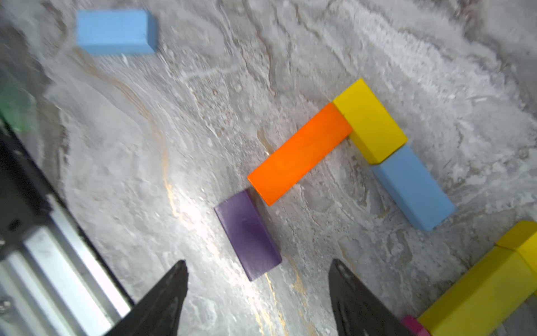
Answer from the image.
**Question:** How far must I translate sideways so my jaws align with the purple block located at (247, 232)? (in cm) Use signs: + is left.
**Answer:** +1.1

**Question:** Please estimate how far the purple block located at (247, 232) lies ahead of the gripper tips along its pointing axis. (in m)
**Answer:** 0.046

